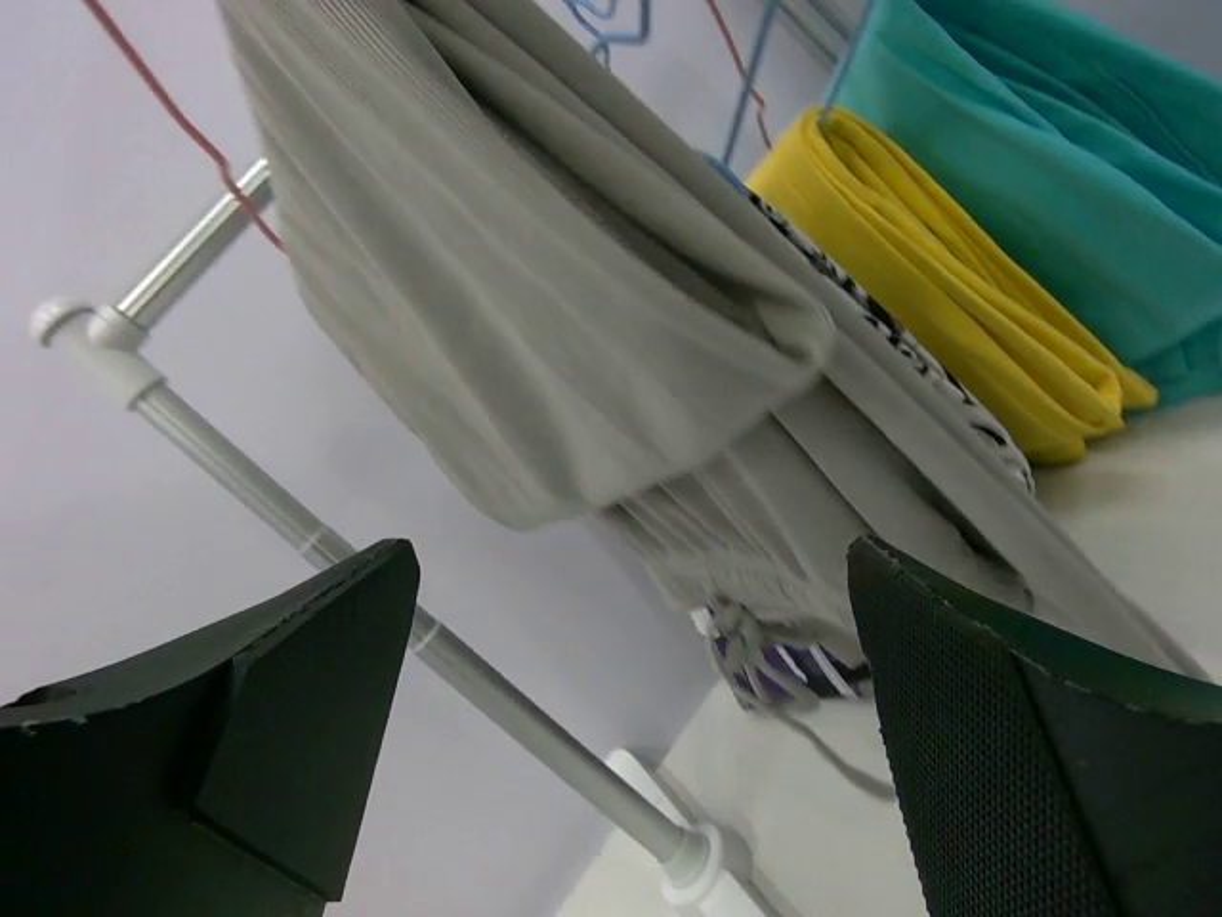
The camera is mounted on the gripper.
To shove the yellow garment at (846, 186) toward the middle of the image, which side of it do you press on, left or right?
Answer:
right
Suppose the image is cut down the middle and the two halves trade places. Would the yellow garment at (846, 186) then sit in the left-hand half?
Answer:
yes
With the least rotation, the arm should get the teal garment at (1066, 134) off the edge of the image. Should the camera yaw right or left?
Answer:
left
